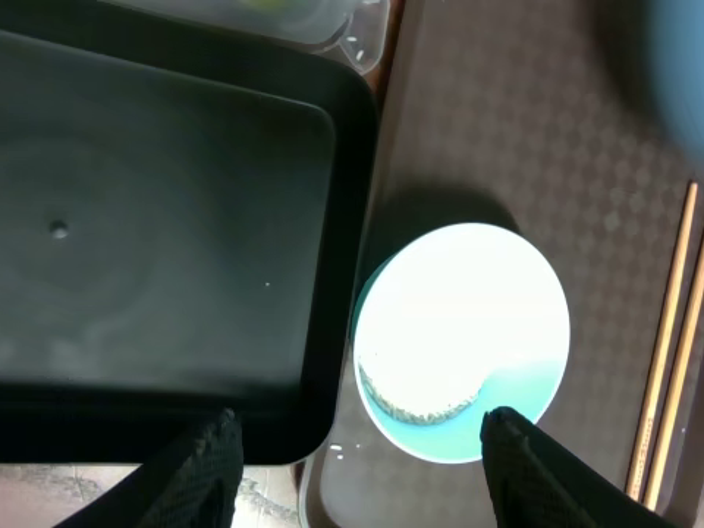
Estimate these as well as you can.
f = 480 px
Give an estimate of the distance between the surface at (665, 104) and the surface at (192, 445).
a. 0.185 meters
b. 0.366 meters
c. 0.724 meters
d. 1.431 meters
b. 0.366 meters
From the camera, how far is the surface at (192, 445)?
a. 0.056 meters
b. 0.111 meters
c. 0.078 meters
c. 0.078 meters
Along the viewing direction, how far away is the surface at (566, 138)?
a. 0.298 meters
b. 0.135 meters
a. 0.298 meters
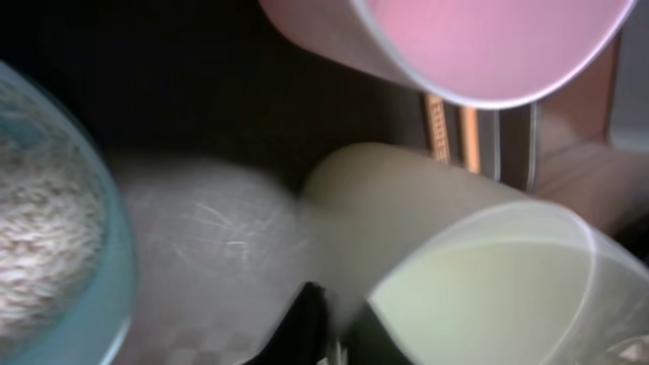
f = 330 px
Give an estimate of the distance between the surface at (179, 133) and the surface at (541, 160).
a. 0.134 meters
b. 0.218 meters
b. 0.218 meters
From the camera, how far is the surface at (541, 160)?
a. 0.216 meters
b. 0.353 meters
a. 0.216 meters
Along the viewing direction, how far away is the surface at (179, 133)?
a. 0.254 meters
b. 0.119 meters
b. 0.119 meters
